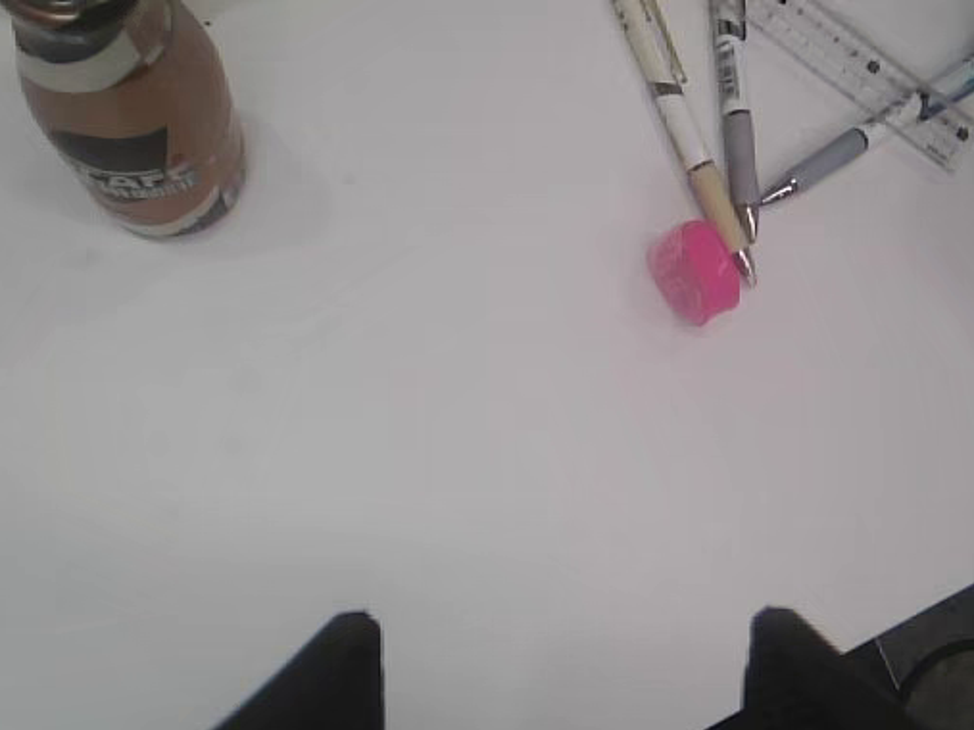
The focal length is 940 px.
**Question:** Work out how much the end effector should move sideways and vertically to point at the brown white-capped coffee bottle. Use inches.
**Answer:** left 4.7, up 2.4

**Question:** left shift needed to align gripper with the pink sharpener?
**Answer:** No.

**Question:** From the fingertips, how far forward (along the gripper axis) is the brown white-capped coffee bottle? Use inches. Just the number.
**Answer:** 6.9

